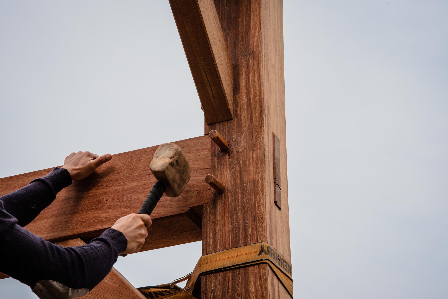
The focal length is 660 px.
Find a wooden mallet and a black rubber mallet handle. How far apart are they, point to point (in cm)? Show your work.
Wooden mallet: at (166, 175), depth ≈ 145.9 cm
Black rubber mallet handle: at (152, 199), depth ≈ 145.9 cm
Gap across the image ≈ 6.2 cm
Depth gap = 145.9 − 145.9 = 0.0 cm
Straight-line distance = √(gap across the image² + depth gap²) = √(6.2² + 0.0²) = 6.2 cm
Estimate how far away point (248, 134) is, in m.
1.602
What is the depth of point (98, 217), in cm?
168.3
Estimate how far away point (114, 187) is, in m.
1.708
